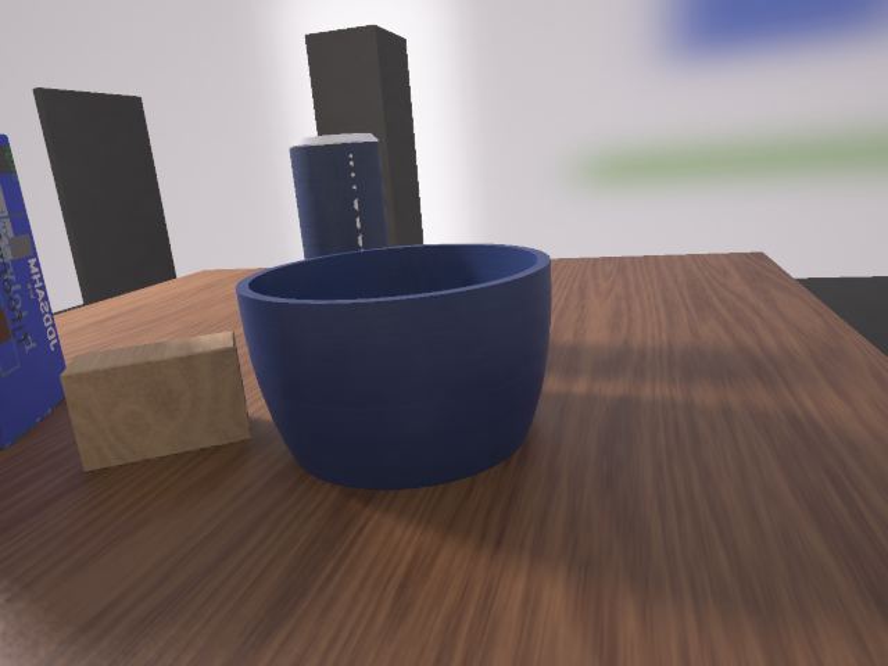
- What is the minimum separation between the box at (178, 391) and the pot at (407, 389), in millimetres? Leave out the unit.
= 11
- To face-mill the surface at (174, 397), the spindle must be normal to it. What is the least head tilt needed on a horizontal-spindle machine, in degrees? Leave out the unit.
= 0
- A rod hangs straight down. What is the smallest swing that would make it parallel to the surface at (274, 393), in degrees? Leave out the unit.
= 9
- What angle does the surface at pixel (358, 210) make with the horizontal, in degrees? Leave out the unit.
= 90
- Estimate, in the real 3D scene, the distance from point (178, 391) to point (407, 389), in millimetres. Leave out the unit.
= 120
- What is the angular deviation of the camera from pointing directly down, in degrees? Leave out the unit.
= 74
